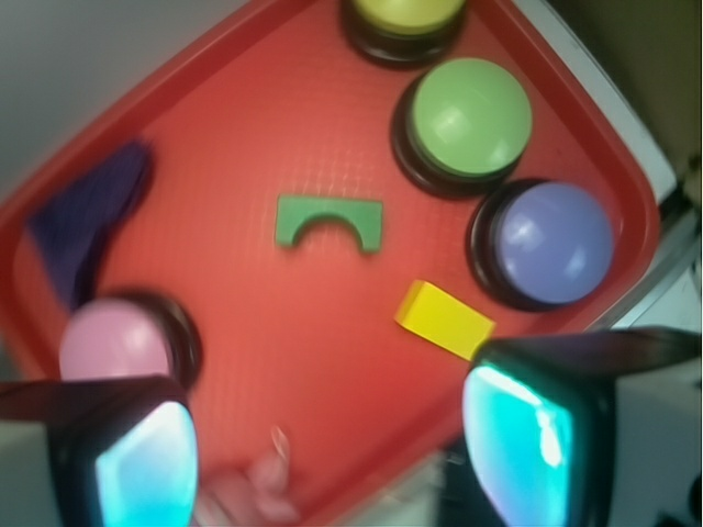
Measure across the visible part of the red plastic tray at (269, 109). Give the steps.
True size ≈ 30.3 cm
Edge pixels: (166, 64), (459, 416)
Size in pixels = √((459 − 166)² + (416 − 64)²) = 458 px
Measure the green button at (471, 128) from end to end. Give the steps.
True size ≈ 7.1 cm
Edge pixels: (471, 59), (471, 177)
Size in pixels = 177 − 59 = 118 px
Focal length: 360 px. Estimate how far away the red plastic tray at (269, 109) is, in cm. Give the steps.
Distance from the camera = focal length × true size / size in pixels = 360 × 30.3 / 458 = 23.8 cm
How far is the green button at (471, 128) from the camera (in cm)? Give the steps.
Distance from the camera = focal length × true size / size in pixels = 360 × 7.1 / 118 = 21.7 cm
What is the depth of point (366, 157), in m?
0.24
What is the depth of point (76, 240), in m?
0.23
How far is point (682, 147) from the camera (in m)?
0.23
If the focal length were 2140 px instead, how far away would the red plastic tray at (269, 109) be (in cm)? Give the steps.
Distance from the camera = focal length × true size / size in pixels = 2140 × 30.3 / 458 = 141.6 cm
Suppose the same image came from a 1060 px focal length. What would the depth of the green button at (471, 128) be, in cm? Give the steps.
Distance from the camera = focal length × true size / size in pixels = 1060 × 7.1 / 118 = 63.8 cm
